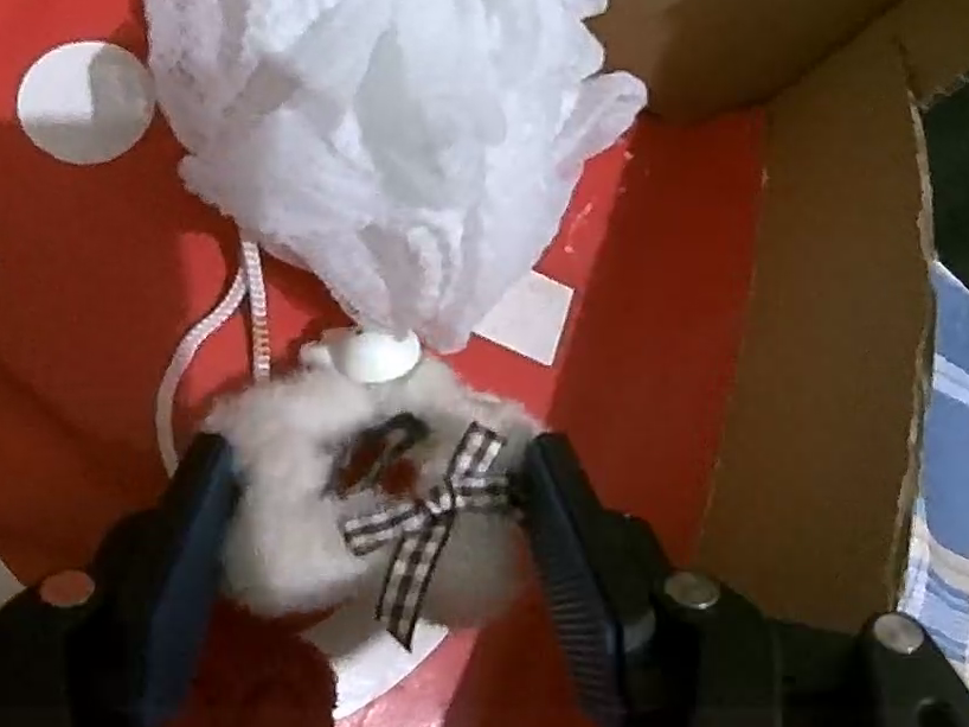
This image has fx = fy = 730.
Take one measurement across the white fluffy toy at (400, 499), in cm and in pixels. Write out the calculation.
True span ≈ 4.4 cm
Endpoints: (239, 483), (514, 512)
Span in pixels = √((514 - 239)² + (512 - 483)²) = 277 px
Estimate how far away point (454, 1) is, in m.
0.100
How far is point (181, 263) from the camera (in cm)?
14.5
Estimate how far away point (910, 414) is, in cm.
8.8
